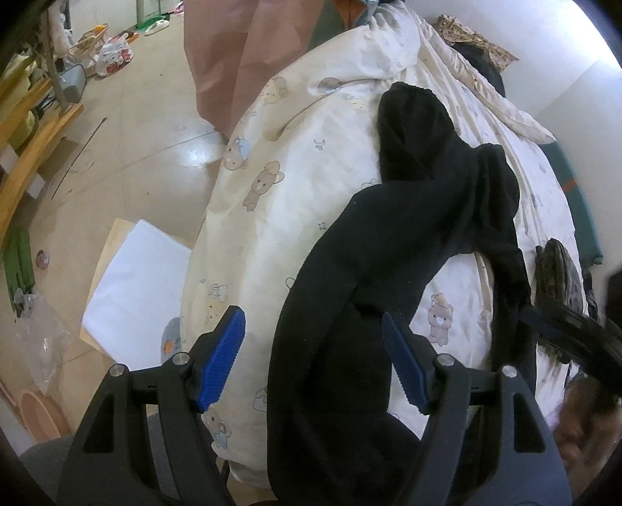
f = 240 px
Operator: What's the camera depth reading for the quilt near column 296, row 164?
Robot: 280 mm
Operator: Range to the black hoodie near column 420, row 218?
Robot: 274 mm
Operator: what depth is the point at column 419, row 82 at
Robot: 489 mm
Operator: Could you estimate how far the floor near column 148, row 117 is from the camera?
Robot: 770 mm
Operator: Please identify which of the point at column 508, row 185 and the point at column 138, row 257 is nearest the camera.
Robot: the point at column 508, row 185
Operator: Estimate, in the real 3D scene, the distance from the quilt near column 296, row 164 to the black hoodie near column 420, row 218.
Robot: 168 mm
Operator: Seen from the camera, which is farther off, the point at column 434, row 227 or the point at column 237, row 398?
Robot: the point at column 434, row 227
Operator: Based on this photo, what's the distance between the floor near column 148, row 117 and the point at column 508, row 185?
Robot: 1326 mm
